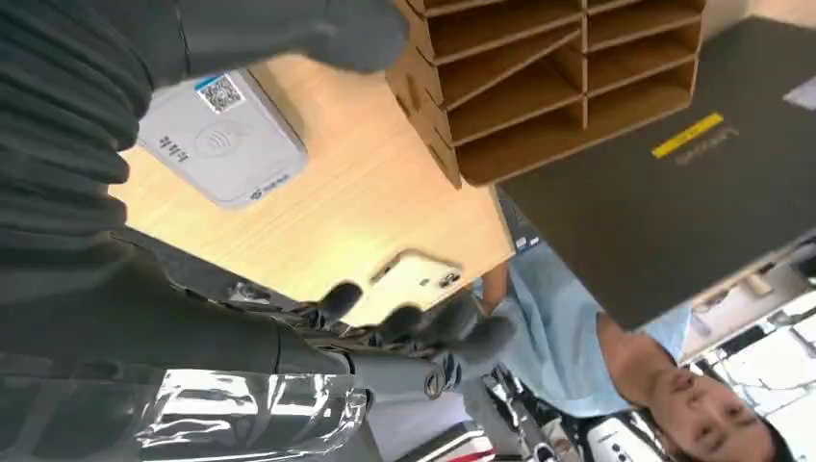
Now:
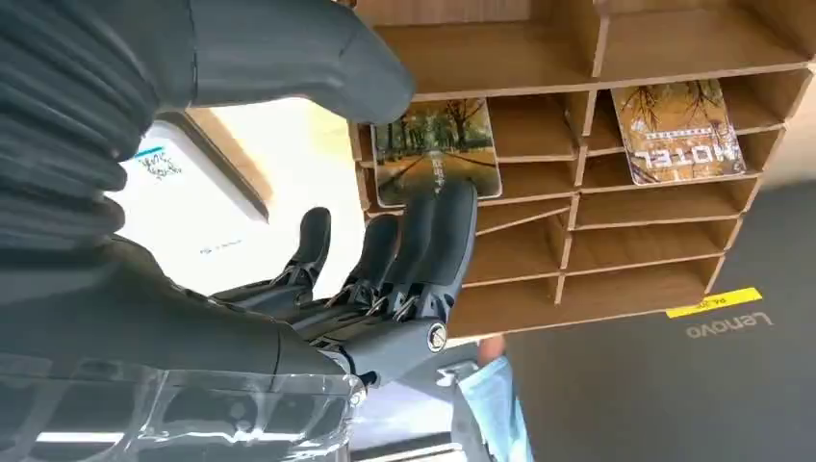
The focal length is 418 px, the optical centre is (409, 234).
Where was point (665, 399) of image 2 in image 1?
[678, 211]
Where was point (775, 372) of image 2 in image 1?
[751, 165]
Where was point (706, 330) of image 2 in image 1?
[690, 153]
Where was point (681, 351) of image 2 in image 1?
[678, 175]
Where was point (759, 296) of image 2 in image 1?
[721, 119]
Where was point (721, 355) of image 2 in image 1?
[708, 167]
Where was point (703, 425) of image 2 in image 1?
[713, 217]
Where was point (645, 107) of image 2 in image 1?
out of view
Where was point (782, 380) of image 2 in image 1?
[759, 168]
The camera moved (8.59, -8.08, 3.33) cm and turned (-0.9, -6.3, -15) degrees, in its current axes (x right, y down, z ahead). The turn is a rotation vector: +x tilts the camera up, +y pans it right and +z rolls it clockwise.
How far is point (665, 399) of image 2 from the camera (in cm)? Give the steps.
Same point in image 1: (678, 211)
Lens distortion: small
Corrected for the turn = (678, 211) rotated by (0.9, 6.3, 15) degrees = (745, 285)
Parallax in y = 285 - 399 = -114 px
Pixels from centre = 285 - 234 = 51 px
Depth = (focal length * move down - pixels from centre * move ahead) / parallax = (418 * (-8.08) - 51 * 3.33) / (-114) = (-3377.44 - 169.83) / (-114) = -3547.27 / (-114) = 31.1 cm
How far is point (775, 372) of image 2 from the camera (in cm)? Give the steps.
Same point in image 1: (751, 165)
Lens distortion: small
Corrected for the turn = (751, 165) rotated by (0.9, 6.3, 15) degrees = (844, 258)
Parallax in y = 258 - 372 = -114 px
Pixels from centre = 258 - 234 = 24 px
Depth = (focal length * move down - pixels from centre * move ahead) / parallax = (418 * (-8.08) - 24 * 3.33) / (-114) = (-3377.44 - 79.92) / (-114) = -3457.36 / (-114) = 30.3 cm
